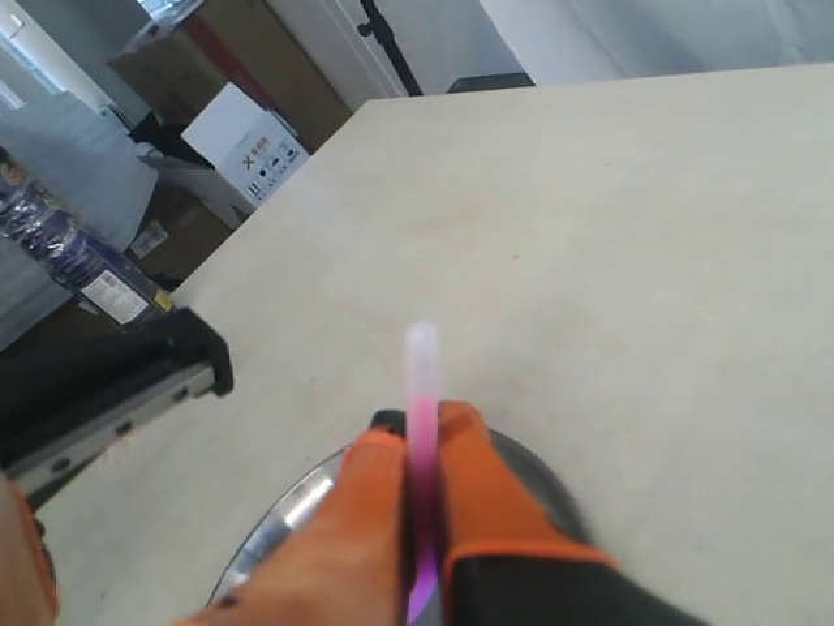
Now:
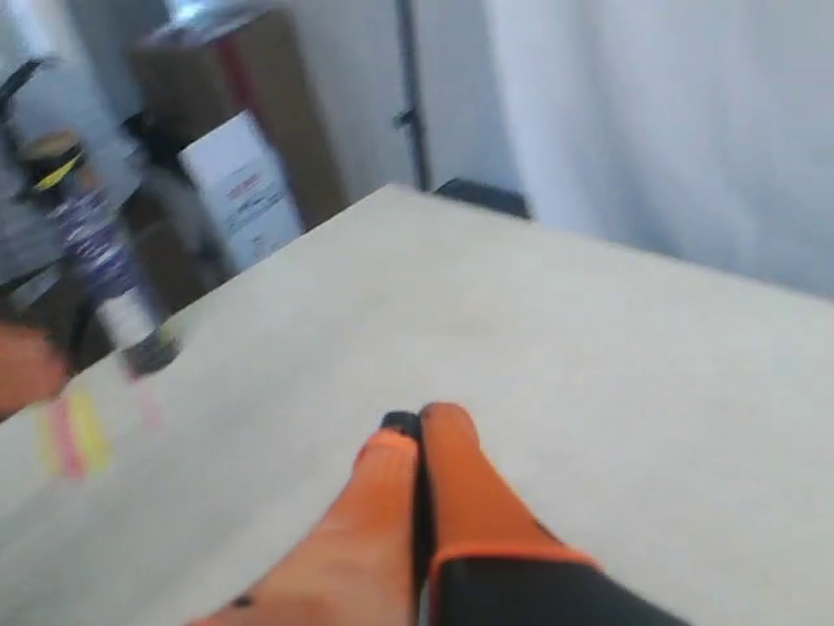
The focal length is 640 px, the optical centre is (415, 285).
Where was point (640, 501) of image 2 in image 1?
[655, 345]
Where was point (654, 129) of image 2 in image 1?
out of view
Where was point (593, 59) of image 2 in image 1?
out of view
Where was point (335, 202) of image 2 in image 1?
hidden
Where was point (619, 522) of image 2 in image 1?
[631, 375]
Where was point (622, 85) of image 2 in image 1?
out of view
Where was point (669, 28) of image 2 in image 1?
out of view
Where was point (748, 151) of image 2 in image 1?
out of view
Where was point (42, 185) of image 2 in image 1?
out of view
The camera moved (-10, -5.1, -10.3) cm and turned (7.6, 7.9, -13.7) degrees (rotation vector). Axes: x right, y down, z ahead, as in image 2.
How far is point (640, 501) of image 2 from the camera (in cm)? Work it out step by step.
In image 1: (655, 345)
Lens distortion: small
Without the rotation = (655, 345) rotated by (-7.6, -7.9, 13.7) degrees = (534, 472)
Disparity in x = 534 − 640 = -106 px
Pixels from centre = 534 − 415 = 119 px
Depth = (focal length × move right − pixels from centre × move ahead) ÷ disparity = (640 × (-10) − 119 × (-10.3)) ÷ (-106) = (-6400 − (-1225.7)) ÷ (-106) = -5174.3 ÷ (-106) = 48.8 cm
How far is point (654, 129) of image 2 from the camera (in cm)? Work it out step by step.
In image 1: out of view, so can't triangulate
Estimated depth ≈ 81.5 cm
